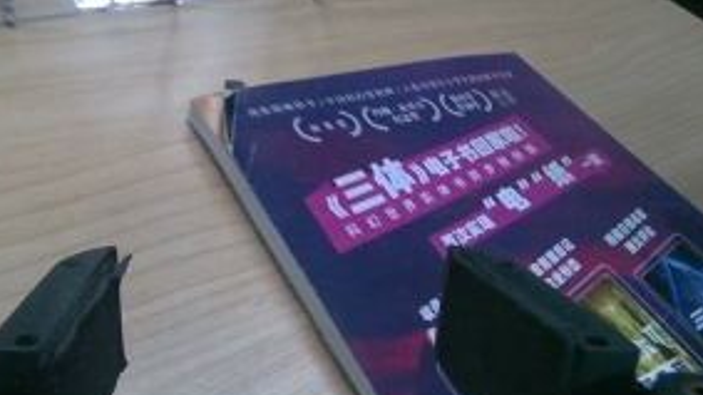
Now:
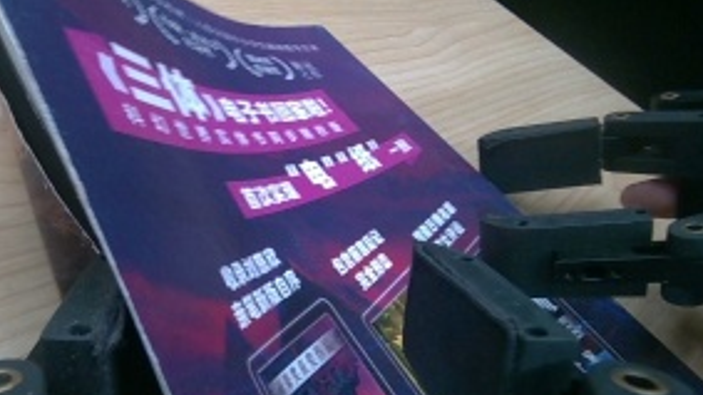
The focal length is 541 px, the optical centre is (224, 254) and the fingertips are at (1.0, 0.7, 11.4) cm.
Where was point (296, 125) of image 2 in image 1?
[494, 156]
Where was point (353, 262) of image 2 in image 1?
[542, 269]
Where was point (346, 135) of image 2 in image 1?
[541, 155]
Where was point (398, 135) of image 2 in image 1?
[590, 150]
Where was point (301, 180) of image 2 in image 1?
[497, 208]
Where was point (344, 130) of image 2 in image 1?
[538, 150]
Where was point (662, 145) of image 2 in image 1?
out of view
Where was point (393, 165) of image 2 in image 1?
[586, 178]
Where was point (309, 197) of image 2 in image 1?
[503, 223]
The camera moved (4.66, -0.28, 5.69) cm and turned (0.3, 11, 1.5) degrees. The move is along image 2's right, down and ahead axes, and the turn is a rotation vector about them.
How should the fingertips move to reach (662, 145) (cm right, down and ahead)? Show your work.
Match in image 1: out of view, so can't triangulate
Estimated depth ≈ 17.7 cm
Right of the camera ≈ 14.5 cm
Down from the camera ≈ -3.6 cm
Offset = (right, down, depth) - fingertips = (14.5, -3.6, 17.7) - (1.0, 0.7, 11.4) = (13.5, -4.3, 6.3) cm
Is that point where the fingertips would close? no
